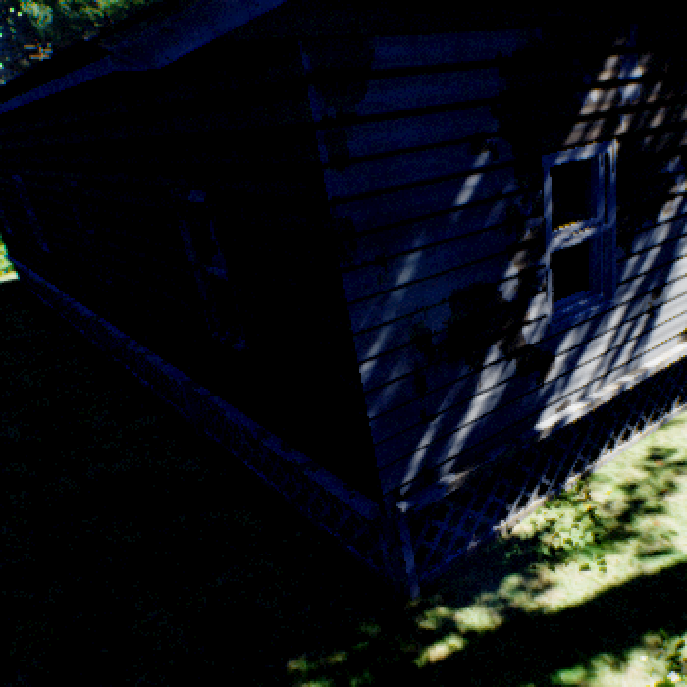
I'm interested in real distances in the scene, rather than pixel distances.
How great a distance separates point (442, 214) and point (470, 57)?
1108 mm

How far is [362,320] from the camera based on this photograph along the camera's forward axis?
465 centimetres

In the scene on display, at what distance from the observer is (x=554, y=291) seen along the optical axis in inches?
397

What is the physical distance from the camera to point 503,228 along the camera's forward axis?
5.20 m

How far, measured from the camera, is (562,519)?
6152 millimetres

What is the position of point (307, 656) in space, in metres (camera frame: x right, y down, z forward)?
(-0.28, 2.67, 5.20)

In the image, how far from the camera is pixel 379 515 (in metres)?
5.25

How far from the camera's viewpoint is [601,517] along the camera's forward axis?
6.05 metres

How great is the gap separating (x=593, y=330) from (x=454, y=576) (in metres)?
2.83

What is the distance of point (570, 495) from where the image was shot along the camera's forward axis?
256 inches

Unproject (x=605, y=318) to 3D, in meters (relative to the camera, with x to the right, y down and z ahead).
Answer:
(2.74, -0.25, 6.21)

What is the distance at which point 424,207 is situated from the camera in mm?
4739

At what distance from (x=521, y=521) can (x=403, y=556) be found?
1.61 metres

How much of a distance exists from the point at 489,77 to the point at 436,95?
538 mm

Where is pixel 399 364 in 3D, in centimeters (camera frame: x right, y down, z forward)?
(47, 18, 491)

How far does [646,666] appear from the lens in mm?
4305

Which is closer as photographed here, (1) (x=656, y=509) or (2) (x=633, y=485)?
(1) (x=656, y=509)

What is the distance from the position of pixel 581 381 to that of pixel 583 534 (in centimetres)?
157

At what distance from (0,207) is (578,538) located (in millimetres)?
18855
